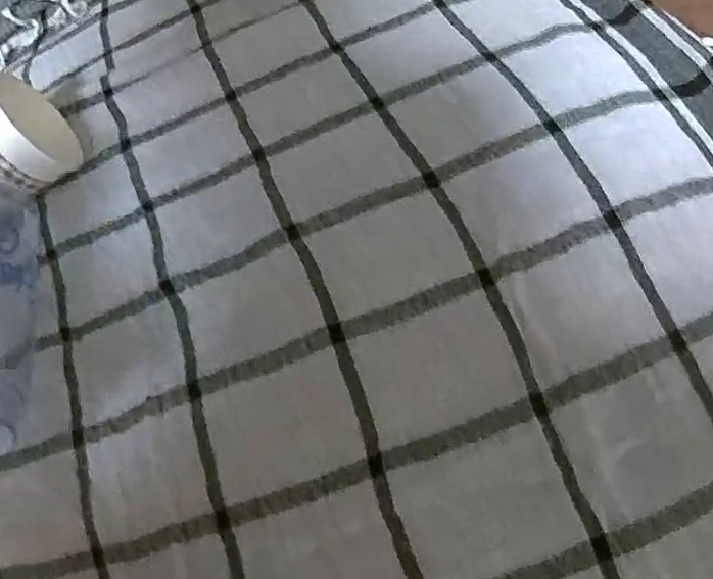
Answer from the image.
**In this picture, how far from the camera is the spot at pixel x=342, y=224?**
260 millimeters

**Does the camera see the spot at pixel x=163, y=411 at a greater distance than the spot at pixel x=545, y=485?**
yes

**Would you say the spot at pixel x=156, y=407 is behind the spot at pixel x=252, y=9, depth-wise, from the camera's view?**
no

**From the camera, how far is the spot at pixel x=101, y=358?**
257 millimeters

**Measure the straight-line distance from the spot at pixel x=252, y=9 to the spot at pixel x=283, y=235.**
178 millimeters

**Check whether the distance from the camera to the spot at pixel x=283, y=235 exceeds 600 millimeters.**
no

